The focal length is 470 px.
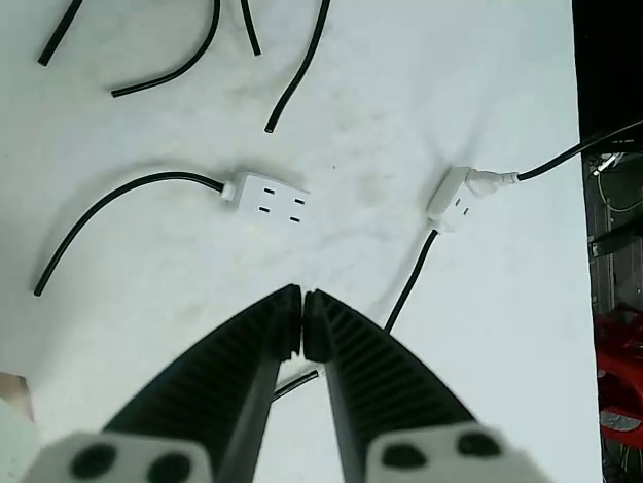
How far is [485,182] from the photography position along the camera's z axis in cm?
33.7

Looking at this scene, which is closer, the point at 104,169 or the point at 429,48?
the point at 104,169

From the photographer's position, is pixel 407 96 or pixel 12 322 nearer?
pixel 12 322

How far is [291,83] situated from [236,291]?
137 mm

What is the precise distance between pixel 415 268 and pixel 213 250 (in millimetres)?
153

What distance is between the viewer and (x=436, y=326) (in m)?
0.374

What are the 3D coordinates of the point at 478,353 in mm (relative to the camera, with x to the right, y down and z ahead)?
(132, 94, 397)

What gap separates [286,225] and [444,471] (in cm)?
22.4

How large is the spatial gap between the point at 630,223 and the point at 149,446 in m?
1.841

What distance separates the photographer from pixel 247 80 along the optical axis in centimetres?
28.7

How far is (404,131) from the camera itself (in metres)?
0.341

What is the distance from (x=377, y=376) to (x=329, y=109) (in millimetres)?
246

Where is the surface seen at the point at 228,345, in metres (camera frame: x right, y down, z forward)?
(-0.021, 0.024, 0.107)

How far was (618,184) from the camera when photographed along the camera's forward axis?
5.157 ft

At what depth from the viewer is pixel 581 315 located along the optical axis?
0.455m

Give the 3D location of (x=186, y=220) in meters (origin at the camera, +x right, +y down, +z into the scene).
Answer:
(-0.080, -0.012, 0.277)

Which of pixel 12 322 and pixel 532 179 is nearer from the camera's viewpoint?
pixel 12 322

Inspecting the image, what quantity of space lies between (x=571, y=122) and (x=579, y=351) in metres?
0.218

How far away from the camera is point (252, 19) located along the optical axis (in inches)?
11.28

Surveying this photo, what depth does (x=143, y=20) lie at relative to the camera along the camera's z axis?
25.9 cm

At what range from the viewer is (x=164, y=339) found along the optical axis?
27.7 centimetres
